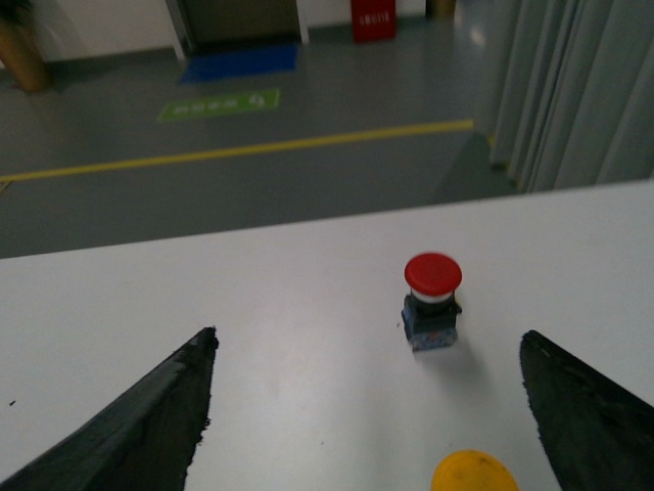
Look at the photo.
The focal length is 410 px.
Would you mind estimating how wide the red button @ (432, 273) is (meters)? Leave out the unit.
0.04
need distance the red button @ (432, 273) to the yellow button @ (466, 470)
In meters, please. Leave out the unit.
0.13
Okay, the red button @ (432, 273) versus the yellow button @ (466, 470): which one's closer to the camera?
yellow button
